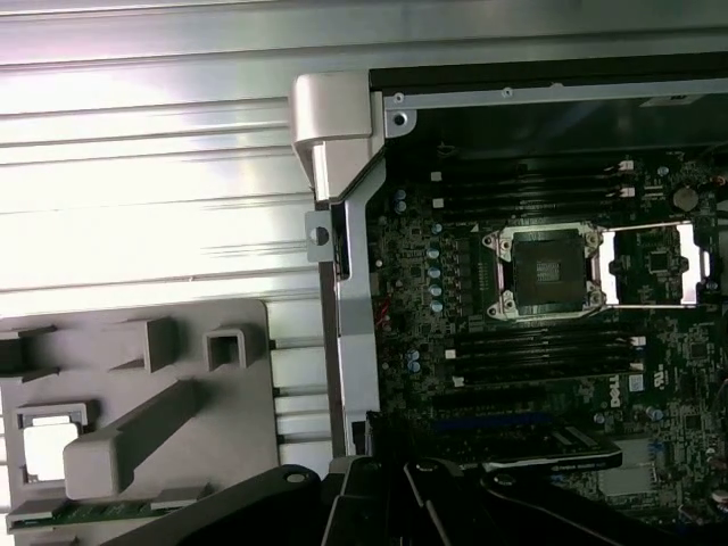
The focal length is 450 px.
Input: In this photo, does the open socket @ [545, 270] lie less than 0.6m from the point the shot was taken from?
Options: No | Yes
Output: Yes
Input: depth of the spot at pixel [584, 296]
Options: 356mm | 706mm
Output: 356mm
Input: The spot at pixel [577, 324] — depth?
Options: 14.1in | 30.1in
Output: 14.1in
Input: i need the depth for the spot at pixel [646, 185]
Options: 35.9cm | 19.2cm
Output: 35.9cm
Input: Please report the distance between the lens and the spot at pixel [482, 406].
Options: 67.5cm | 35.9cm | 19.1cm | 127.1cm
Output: 35.9cm
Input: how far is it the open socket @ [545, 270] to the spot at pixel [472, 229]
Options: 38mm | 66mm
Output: 66mm
